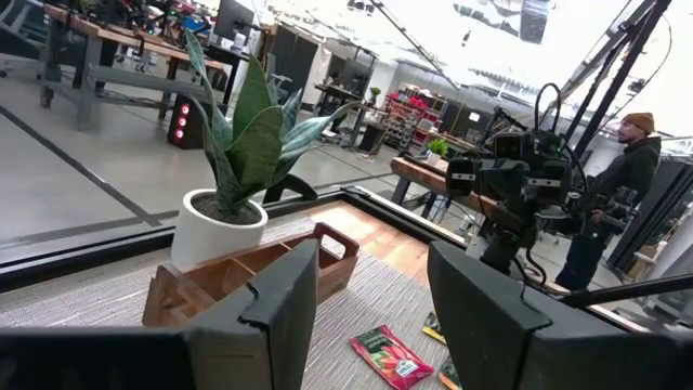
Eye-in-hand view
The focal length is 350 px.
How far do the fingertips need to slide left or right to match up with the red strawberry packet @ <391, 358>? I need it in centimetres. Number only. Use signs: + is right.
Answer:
3.2
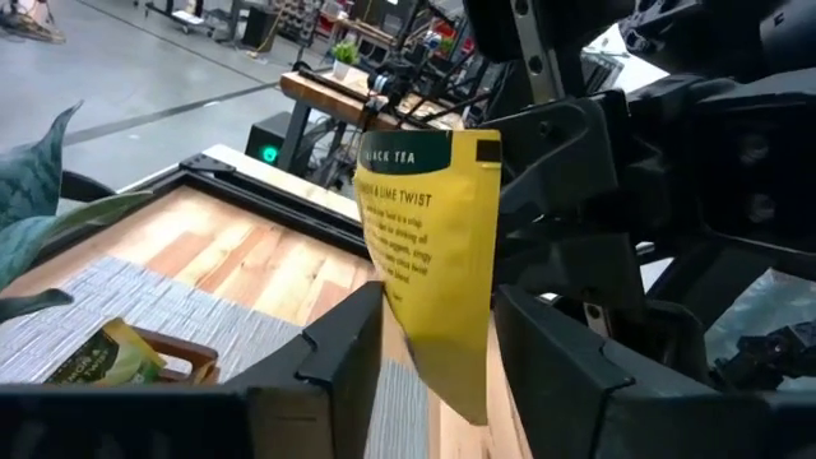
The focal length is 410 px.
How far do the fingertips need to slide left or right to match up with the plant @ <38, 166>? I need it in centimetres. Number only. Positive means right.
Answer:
-18.9
